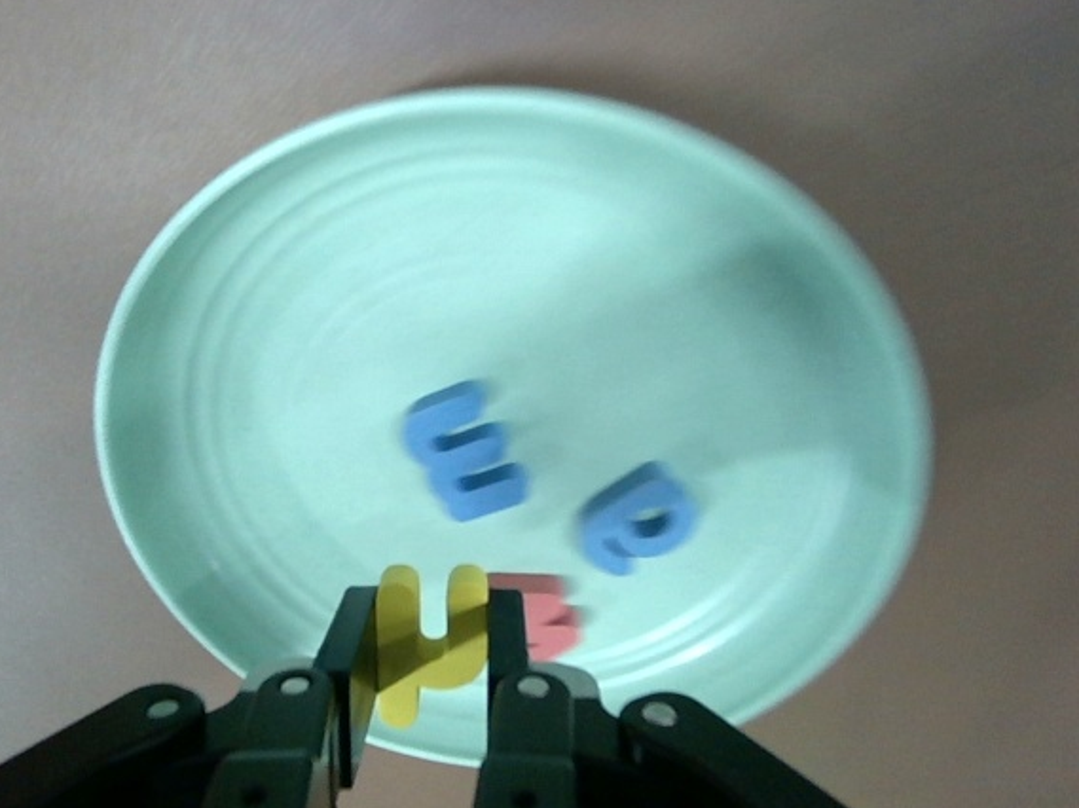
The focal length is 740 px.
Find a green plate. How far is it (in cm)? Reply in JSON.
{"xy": [651, 300], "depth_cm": 17.5}
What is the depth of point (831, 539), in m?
0.187
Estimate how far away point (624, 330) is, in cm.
18.0
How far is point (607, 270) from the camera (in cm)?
17.3
